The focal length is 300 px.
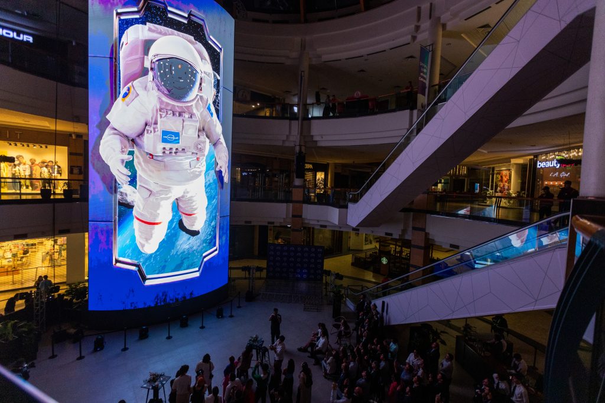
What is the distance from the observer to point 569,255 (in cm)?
343

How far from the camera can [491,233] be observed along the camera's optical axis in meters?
9.14

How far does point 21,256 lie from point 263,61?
47.0 feet

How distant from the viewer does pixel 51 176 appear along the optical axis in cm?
1312

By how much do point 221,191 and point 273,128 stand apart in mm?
5068

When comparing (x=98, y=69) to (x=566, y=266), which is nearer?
(x=566, y=266)

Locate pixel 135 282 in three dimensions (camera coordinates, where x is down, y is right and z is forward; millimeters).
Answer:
(2556, -5271, 9391)

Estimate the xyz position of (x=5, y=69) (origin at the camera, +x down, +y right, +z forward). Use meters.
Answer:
(-3.71, -8.38, 8.38)

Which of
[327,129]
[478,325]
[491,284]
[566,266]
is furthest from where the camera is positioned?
[327,129]

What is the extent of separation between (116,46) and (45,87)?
9.68 feet

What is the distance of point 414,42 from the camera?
12.3 m

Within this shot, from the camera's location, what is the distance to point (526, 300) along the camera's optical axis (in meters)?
5.45

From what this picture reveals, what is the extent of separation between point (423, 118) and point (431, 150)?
4.00ft

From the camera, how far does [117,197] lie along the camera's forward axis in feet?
29.1

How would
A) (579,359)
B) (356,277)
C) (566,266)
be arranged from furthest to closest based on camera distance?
(356,277) → (566,266) → (579,359)

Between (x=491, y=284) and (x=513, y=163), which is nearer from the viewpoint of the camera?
(x=491, y=284)

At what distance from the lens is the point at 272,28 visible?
14.8m

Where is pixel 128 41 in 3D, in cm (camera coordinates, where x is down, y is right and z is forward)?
(-466, -506, 866)

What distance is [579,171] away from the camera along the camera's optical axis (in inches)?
522

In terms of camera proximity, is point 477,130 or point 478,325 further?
point 478,325

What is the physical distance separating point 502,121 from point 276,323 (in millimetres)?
7922

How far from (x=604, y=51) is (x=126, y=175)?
405 inches

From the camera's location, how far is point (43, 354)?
7.99 m
